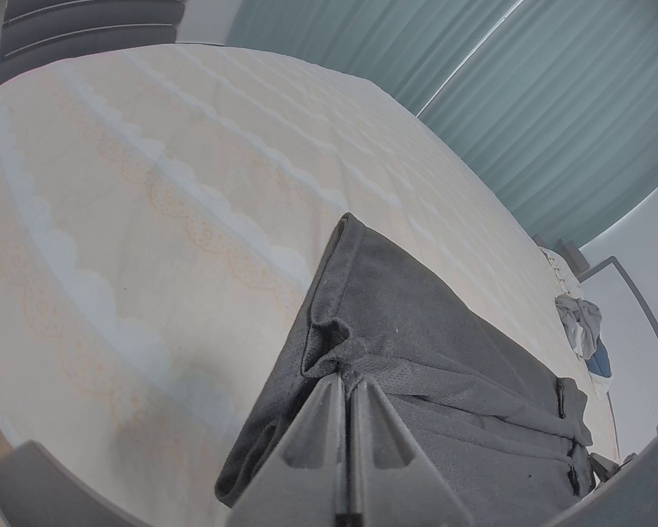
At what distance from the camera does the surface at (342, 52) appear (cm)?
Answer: 116.6cm
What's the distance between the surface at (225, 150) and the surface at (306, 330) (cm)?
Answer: 13.5cm
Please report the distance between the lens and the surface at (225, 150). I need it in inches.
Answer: 5.8in
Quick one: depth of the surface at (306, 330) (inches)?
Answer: 4.2in
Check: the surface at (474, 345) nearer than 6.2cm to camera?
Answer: nope
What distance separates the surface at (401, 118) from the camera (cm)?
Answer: 68.9cm
